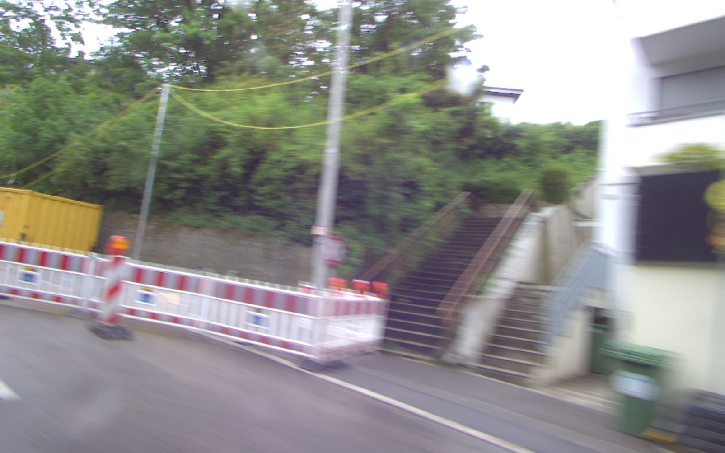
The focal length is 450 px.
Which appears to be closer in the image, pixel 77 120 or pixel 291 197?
pixel 291 197

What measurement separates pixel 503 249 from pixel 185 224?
9146mm

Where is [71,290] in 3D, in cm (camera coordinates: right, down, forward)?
(-795, 168, 1186)

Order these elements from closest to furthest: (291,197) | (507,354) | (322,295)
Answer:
(507,354)
(322,295)
(291,197)

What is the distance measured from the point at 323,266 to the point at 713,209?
21.1ft

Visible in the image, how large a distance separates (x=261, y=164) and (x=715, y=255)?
970 centimetres

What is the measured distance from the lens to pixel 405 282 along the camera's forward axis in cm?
1134

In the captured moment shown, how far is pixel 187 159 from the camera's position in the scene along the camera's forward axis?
12888 mm

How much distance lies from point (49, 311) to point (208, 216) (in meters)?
5.51

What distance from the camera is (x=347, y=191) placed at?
10311 millimetres

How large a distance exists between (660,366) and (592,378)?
3910 mm

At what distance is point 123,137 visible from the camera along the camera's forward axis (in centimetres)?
1423

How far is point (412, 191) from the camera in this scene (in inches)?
524

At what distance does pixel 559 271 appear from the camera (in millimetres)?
14916

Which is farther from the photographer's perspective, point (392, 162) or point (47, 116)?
point (47, 116)

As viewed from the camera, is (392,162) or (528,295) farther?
(392,162)

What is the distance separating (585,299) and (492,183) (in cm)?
986

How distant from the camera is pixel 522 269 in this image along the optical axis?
11.4 m

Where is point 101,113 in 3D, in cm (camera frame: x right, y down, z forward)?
(-986, -410, 1689)

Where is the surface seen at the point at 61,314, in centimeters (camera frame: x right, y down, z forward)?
(-917, 257, 1320)

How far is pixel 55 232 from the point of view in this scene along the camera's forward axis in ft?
42.8

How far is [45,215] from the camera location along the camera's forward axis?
12783 mm

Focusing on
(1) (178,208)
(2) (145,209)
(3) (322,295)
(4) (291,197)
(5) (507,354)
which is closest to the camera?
(5) (507,354)
